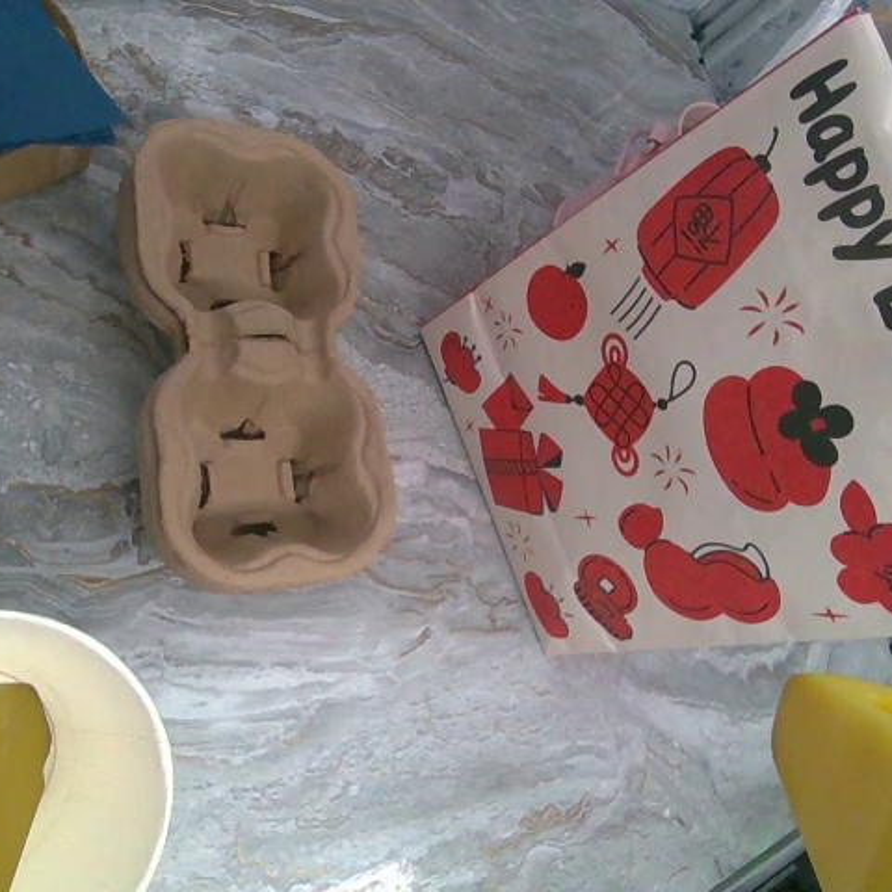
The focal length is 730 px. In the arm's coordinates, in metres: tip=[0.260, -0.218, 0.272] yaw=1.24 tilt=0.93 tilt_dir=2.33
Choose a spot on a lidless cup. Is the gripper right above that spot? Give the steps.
Lidless cup: pixel (71, 725)
Spot straight below the gripper: (177, 713)
Offset right in the image ~ -0.012 m
Offset up in the image ~ -0.005 m
Image right, in the arm's axes = (cos(yaw), sin(yaw)) = (cos(1.24), sin(1.24)) = (0.325, 0.946)
Image up, in the arm's axes = (-sin(yaw), cos(yaw)) = (-0.946, 0.325)
Move = offset right * image right + offset up * image up = -0.012 * (0.325, 0.946) + (-0.005) * (-0.946, 0.325) = (0.001, -0.013) m
New position = tip + move = (0.260, -0.218) + (0.001, -0.013) = (0.261, -0.231) m
Length of the move = sqrt(0.001**2 + (-0.013)**2) = 0.013 m
Lined up (within 0.02 m)? 0.013 < 0.02, so yes
